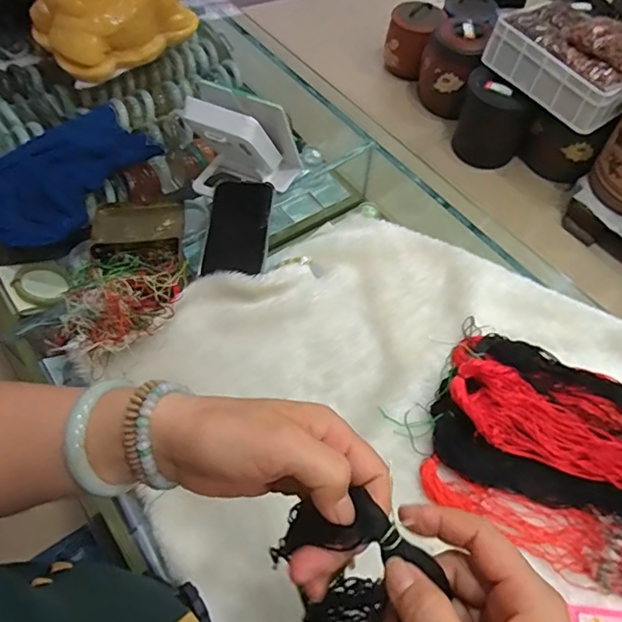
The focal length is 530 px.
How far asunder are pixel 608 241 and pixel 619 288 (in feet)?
0.567

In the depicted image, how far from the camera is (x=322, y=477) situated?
0.254m

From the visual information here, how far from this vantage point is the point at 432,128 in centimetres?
214.0

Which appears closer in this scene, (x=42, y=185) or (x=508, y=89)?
(x=42, y=185)

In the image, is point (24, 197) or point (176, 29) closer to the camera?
point (24, 197)

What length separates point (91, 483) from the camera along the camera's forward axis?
307 mm

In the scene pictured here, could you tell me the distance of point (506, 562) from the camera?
0.258 meters

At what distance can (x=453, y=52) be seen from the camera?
1955 mm

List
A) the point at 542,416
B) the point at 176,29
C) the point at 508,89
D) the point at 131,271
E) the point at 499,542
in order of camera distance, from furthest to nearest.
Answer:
1. the point at 508,89
2. the point at 176,29
3. the point at 131,271
4. the point at 542,416
5. the point at 499,542

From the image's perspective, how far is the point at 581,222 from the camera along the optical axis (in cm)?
181.0

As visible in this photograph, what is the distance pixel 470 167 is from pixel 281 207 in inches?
56.50

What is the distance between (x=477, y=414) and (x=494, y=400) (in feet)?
0.078

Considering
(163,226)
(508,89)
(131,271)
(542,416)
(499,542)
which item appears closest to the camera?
(499,542)

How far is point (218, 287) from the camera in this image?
2.052 ft

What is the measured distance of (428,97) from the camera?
213.5 cm

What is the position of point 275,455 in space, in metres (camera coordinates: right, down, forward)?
(-0.017, 0.067, 0.255)

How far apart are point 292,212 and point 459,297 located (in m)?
0.352

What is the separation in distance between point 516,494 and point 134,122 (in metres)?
0.814

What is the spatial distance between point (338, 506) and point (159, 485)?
10.3 centimetres

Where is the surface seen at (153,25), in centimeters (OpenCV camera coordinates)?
(-25.6, -46.7, 84.2)

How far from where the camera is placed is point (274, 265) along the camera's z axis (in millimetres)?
655

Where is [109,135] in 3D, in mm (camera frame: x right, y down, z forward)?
(-296, -260, 772)

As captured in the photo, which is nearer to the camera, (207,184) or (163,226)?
(163,226)
